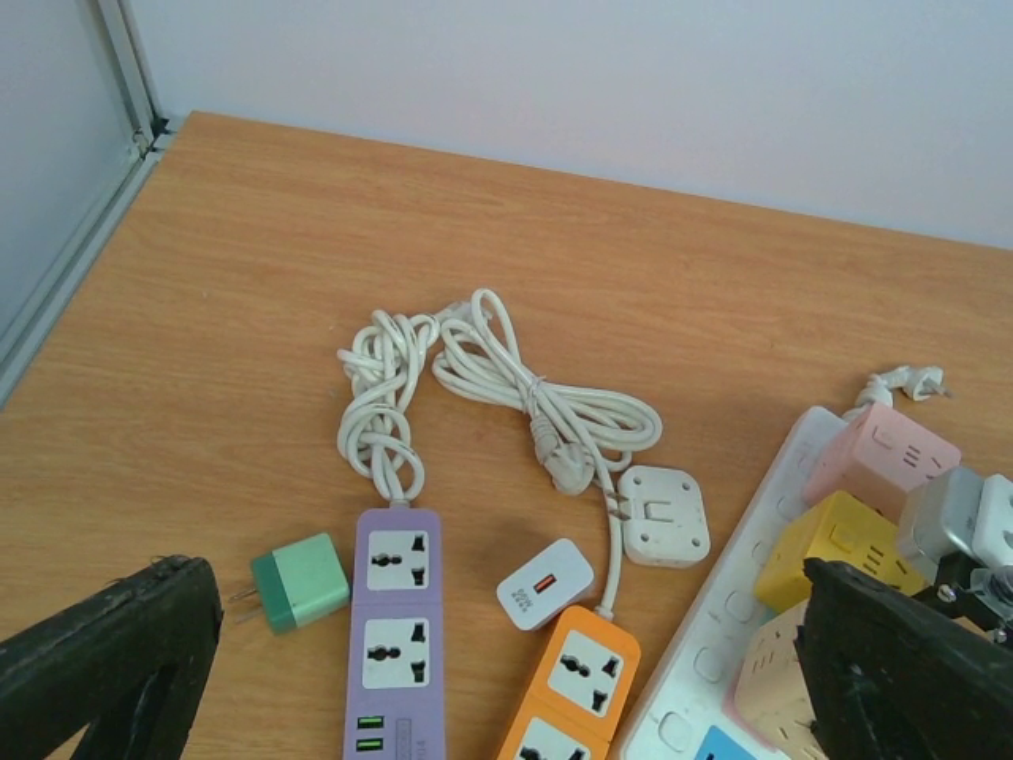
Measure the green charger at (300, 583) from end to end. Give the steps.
Real size ≈ 4.4 cm
Opposite edges: (287, 545), (314, 619)
Apparent size = √((314 − 287)² + (619 − 545)²) = 79 px
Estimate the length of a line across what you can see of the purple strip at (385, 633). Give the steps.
Real size ≈ 4.8 cm
Opposite edges: (350, 633), (442, 633)
Apparent size = 442 − 350 = 92 px
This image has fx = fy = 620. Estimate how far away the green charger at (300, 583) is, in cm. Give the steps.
Depth = focal length × real size ÷ apparent size = 620 × 4.4 ÷ 79 = 34.5 cm
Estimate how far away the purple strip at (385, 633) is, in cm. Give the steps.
Depth = focal length × real size ÷ apparent size = 620 × 4.8 ÷ 92 = 32.3 cm
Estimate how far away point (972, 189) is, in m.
0.638
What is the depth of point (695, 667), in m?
0.340
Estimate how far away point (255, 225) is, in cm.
52.5
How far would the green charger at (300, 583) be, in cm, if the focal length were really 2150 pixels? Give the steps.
Depth = focal length × real size ÷ apparent size = 2150 × 4.4 ÷ 79 = 119.7 cm
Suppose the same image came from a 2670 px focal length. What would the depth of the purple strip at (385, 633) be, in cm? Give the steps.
Depth = focal length × real size ÷ apparent size = 2670 × 4.8 ÷ 92 = 139.3 cm
